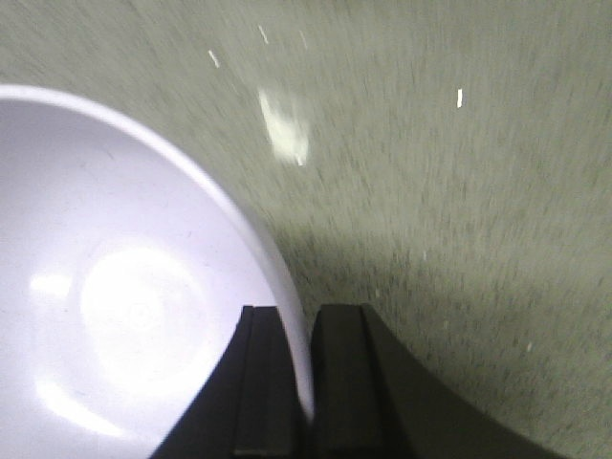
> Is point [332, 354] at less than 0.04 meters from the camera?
no
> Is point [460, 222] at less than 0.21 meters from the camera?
no
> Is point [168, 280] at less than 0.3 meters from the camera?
yes
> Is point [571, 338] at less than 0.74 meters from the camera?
yes
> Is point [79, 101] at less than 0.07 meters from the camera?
no
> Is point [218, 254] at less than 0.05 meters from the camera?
no
